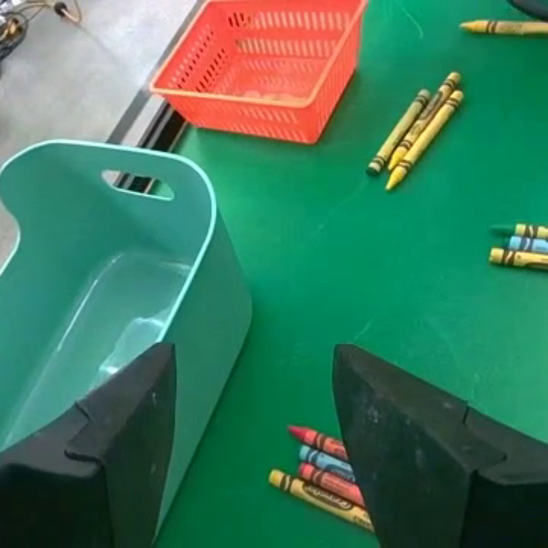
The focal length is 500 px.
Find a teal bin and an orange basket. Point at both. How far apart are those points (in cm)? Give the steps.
Teal bin: pixel (101, 329), depth ≈ 38.7 cm
Orange basket: pixel (270, 69), depth ≈ 44.6 cm
Gap across the image ≈ 26.9 cm
Depth gap = 44.6 - 38.7 = 5.9 cm
Total distance = sqrt(gap across the image^2 + depth gap^2) = sqrt(26.9^2 + 5.9^2) = 27.5 cm
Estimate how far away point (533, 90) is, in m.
0.338
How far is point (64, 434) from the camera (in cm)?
6.5
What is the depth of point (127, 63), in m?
2.120
